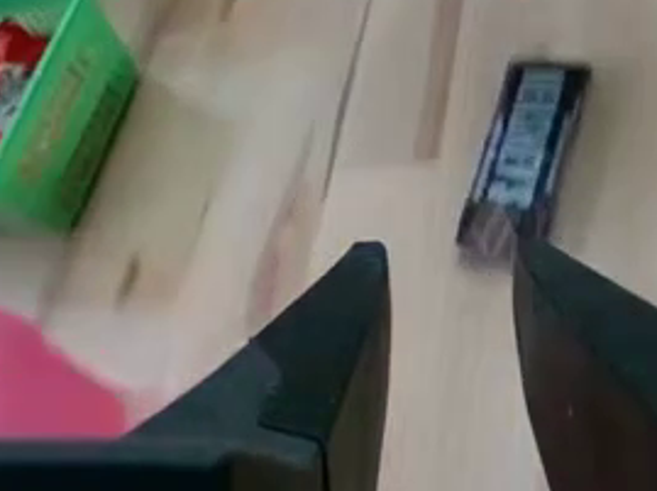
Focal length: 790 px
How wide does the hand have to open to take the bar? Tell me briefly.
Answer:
2.6 centimetres, roughly.
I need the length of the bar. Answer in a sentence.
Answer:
I'd say 7.2 centimetres.
